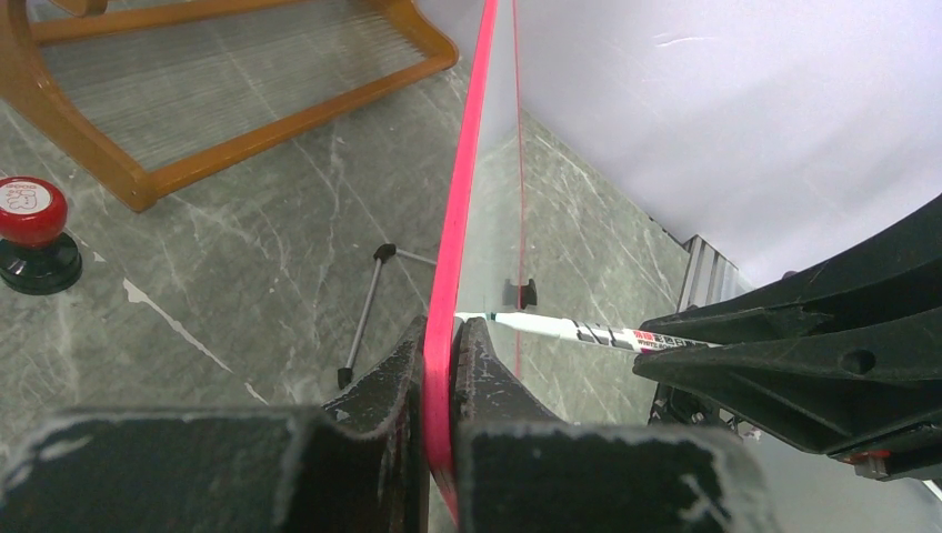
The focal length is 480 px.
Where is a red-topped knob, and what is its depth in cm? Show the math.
Location: (33, 210)
Edges: (33, 178), (33, 247)
Span in pixels = 247 - 178 = 69 px
Real span ≈ 3.9 cm
Distance = focal length · real span / span in pixels = 480 · 3.9 / 69 = 27.1 cm
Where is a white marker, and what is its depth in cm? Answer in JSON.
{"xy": [639, 341], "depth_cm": 20.4}
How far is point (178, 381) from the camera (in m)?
0.318
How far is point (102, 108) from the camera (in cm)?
40.0
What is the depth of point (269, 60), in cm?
53.4
